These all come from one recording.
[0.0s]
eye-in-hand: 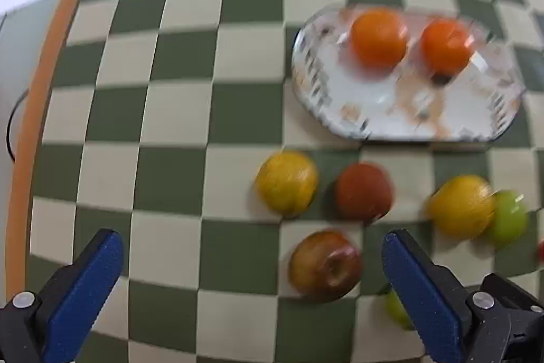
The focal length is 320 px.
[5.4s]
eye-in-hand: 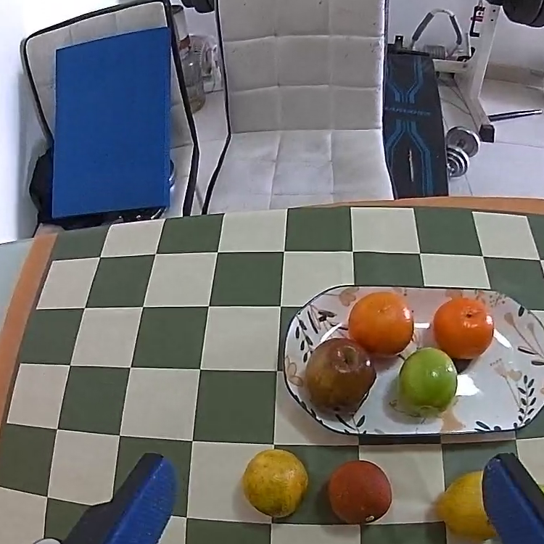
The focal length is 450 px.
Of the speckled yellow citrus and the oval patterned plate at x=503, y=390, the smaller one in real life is the speckled yellow citrus.
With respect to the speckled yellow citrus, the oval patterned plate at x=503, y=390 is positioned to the right in the frame.
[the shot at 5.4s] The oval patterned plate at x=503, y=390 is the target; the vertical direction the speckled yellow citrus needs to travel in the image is up.
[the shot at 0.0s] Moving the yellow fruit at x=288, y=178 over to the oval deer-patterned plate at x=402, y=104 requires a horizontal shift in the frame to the right.
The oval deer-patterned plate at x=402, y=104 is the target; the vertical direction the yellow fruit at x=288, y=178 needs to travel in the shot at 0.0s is up.
